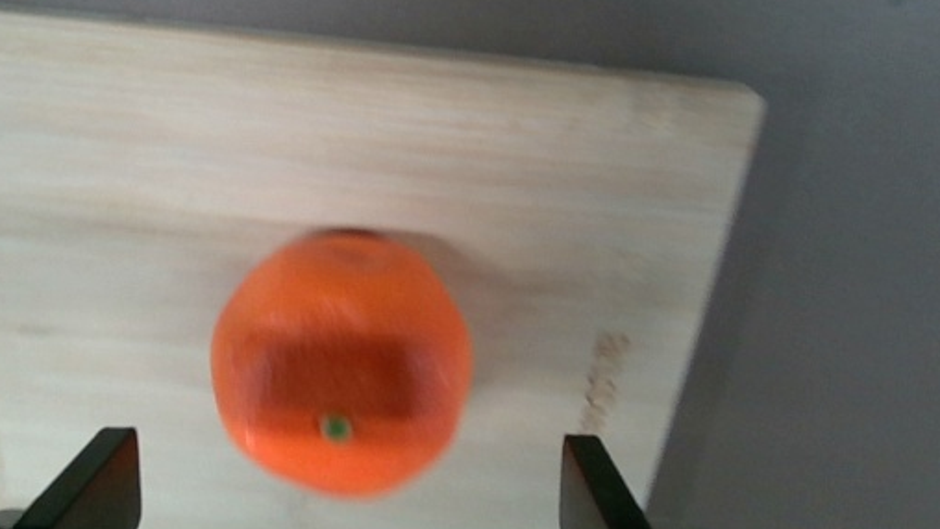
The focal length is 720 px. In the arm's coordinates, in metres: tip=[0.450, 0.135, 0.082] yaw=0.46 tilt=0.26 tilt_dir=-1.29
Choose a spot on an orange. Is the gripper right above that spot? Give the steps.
Orange: at (343, 352)
Going straight down, the gripper lands at: (361, 407)
Gap right in the image ≈ -0.004 m
Gap up in the image ≈ 0.015 m
Image right, in the arm's axes = (cos(yaw), sin(yaw)) = (cos(0.46), sin(0.46)) = (0.896, 0.444)
Image up, in the arm's axes = (-sin(yaw), cos(yaw)) = (-0.444, 0.896)
Move = gap right · image right + gap up · image up = -0.004 · (0.896, 0.444) + 0.015 · (-0.444, 0.896) = (-0.010, 0.012) m
Goal = tip + move = (0.450, 0.135) + (-0.010, 0.012) = (0.440, 0.147) m
Distance to move = √((-0.010)² + 0.012²) = 0.016 m
Lined up (within 0.02 m)? 0.016 < 0.02, so yes
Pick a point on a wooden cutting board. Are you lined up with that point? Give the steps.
Wooden cutting board: at (100, 171)
Going straight down, the gripper lands at: (361, 407)
Gap right in the image ≈ -0.085 m
Gap up in the image ≈ 0.050 m
Image right, in the arm's axes = (cos(yaw), sin(yaw)) = (cos(0.46), sin(0.46)) = (0.896, 0.444)
Image up, in the arm's axes = (-sin(yaw), cos(yaw)) = (-0.444, 0.896)
Move = gap right · image right + gap up · image up = -0.085 · (0.896, 0.444) + 0.050 · (-0.444, 0.896) = (-0.098, 0.007) m
Goal = tip + move = (0.450, 0.135) + (-0.098, 0.007) = (0.352, 0.142) m
Distance to move = √((-0.098)² + 0.007²) = 0.098 m
Lined up (within 0.02 m)? 0.098 ≥ 0.02, so no
